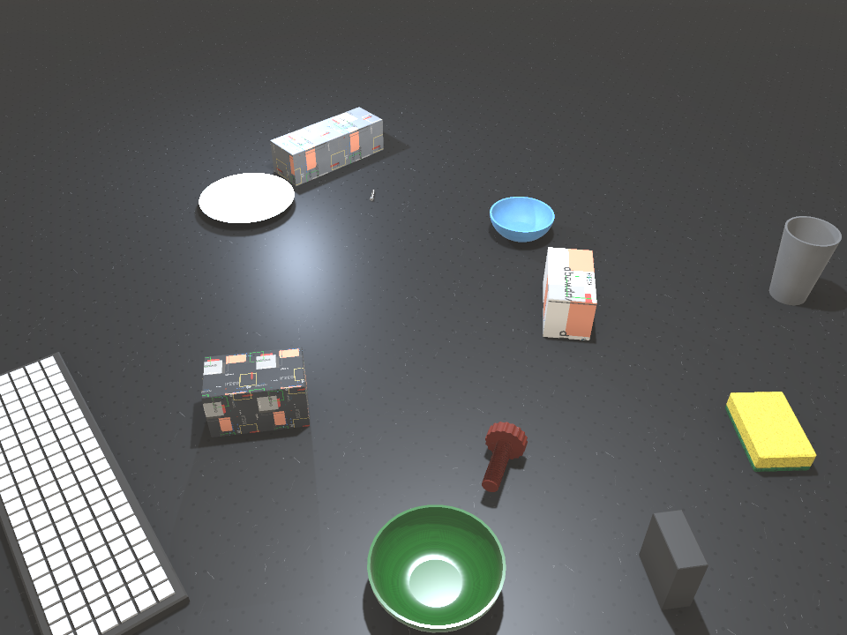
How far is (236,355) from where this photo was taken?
0.95m

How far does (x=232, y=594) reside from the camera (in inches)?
31.17

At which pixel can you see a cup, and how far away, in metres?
(802, 257), 1.089 metres

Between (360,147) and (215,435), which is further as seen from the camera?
(360,147)

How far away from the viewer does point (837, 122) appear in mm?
1598

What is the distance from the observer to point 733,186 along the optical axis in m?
1.40

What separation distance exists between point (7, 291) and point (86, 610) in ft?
1.93

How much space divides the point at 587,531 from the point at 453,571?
0.515 feet

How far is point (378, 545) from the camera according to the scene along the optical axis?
80.1 centimetres

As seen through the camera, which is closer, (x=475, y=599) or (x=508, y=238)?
(x=475, y=599)

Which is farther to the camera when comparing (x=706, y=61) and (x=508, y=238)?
(x=706, y=61)

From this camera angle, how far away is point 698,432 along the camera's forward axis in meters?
0.96

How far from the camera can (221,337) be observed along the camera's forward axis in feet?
3.56

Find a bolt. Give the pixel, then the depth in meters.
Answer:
(502, 450), 0.896 meters

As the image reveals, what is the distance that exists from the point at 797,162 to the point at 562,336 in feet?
2.34

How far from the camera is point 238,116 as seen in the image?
1.59 metres

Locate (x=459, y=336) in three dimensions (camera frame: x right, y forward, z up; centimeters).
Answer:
(5.0, 109.1, -2.7)

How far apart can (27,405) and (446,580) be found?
1.840 ft

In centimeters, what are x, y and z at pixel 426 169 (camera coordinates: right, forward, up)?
(0.6, 143.7, 27.2)
